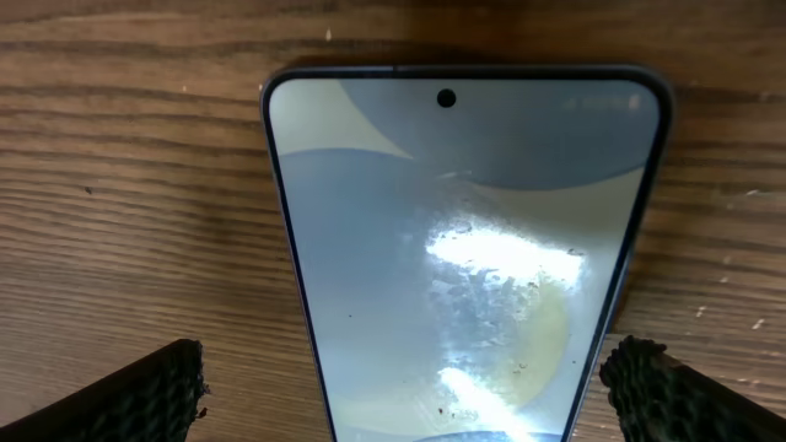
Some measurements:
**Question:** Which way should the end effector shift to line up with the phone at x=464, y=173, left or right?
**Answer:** right

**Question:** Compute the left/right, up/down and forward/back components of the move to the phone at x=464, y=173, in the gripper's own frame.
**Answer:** right: 1.5 cm, up: 4.5 cm and forward: 0.7 cm

